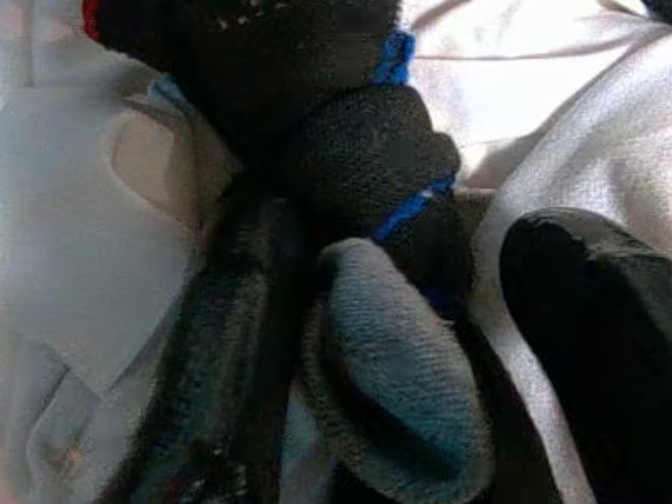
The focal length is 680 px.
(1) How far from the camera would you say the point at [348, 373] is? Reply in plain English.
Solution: Close to 8.3 cm.
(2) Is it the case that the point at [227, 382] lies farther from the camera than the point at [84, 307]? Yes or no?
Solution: No
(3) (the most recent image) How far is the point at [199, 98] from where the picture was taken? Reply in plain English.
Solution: Around 9.9 cm.
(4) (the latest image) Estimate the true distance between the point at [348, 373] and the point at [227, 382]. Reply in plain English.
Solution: The distance is about 2.3 cm.
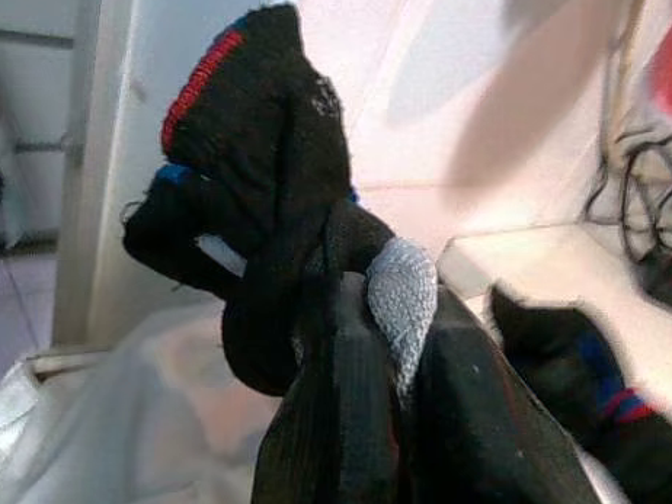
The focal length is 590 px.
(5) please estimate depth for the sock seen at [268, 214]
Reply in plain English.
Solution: Approximately 12.4 cm.
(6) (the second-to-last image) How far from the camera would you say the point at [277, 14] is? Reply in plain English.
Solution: About 9.1 cm from the camera.
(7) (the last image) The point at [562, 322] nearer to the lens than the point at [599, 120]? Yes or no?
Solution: Yes
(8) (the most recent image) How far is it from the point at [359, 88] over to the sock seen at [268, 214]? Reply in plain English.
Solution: Close to 19.3 cm.
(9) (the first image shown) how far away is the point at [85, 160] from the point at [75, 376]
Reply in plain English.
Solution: 3.1 cm or so.
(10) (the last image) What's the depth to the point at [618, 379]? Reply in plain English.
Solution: Looks like 20.3 cm.
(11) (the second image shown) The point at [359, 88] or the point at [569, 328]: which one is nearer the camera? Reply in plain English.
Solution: The point at [569, 328], by the look of it.
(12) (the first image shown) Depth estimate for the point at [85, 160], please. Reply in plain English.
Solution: I'd say 10.1 cm.
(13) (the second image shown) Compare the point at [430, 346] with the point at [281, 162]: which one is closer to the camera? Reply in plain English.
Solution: The point at [430, 346], by the look of it.
